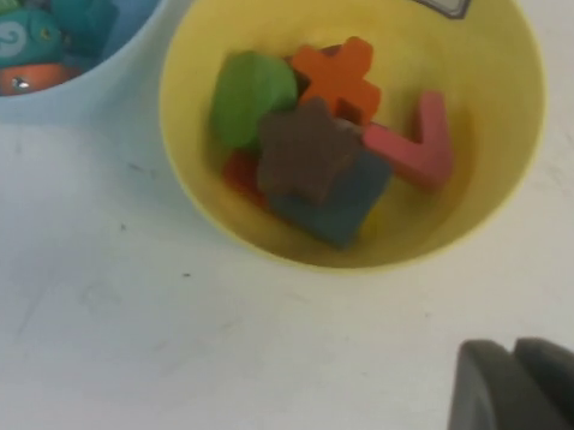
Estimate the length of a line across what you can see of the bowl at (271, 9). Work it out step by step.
Physical span: about 11.7 cm
Edge pixels: (160, 115), (543, 115)
Span in pixels = 543 - 160 = 383 px
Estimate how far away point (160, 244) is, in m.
0.271
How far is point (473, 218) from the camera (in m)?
0.224
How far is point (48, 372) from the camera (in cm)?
26.3
